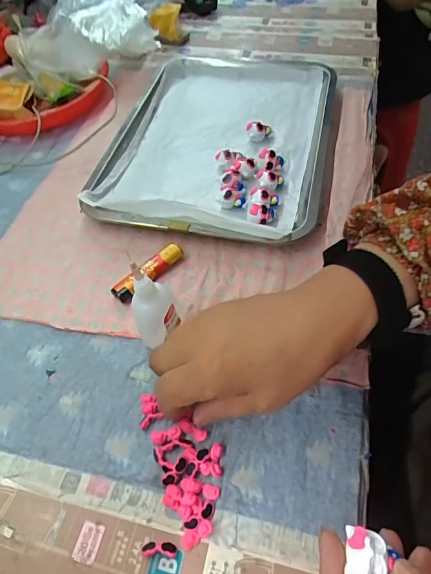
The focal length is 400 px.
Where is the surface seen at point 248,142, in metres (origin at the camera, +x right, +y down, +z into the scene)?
(0.042, -0.181, 0.506)

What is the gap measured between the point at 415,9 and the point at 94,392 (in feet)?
2.71

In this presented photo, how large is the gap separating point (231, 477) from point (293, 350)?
0.12 m

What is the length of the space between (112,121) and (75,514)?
47.6cm

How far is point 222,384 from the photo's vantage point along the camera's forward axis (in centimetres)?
25.1

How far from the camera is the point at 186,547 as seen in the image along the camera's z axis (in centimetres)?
27.0

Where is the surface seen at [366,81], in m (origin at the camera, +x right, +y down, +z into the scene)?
(0.215, -0.292, 0.574)

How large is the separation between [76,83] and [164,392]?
1.746 feet

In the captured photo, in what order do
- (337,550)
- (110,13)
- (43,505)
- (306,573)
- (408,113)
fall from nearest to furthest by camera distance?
(337,550) < (306,573) < (43,505) < (110,13) < (408,113)

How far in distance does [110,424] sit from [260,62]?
53.6 centimetres

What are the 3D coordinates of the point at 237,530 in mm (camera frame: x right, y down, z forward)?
(15, 166, 275)

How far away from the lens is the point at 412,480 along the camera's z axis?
14.24 inches

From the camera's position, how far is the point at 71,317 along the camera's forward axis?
0.39 m

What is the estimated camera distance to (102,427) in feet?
1.06

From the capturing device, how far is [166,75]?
601 millimetres

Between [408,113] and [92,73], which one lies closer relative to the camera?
[92,73]

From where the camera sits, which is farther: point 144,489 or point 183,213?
point 183,213

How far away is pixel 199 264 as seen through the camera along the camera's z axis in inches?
16.18

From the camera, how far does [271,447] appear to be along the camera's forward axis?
305 mm

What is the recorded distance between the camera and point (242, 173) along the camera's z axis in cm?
46.3

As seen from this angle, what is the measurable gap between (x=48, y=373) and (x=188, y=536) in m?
0.18

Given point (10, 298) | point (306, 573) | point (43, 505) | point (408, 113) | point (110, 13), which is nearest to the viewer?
point (306, 573)
